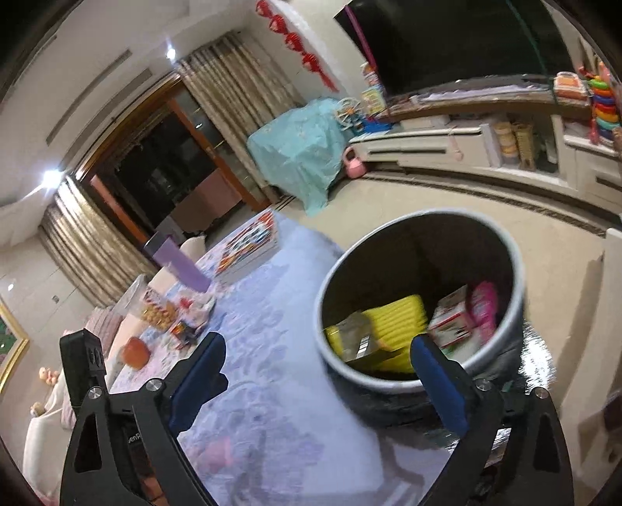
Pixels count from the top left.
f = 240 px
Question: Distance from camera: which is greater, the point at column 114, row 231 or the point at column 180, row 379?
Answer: point at column 114, row 231

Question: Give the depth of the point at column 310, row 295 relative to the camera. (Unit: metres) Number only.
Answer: 0.290

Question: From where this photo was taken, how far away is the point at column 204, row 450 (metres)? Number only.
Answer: 0.199

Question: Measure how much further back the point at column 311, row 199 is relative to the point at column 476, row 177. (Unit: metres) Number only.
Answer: 0.857

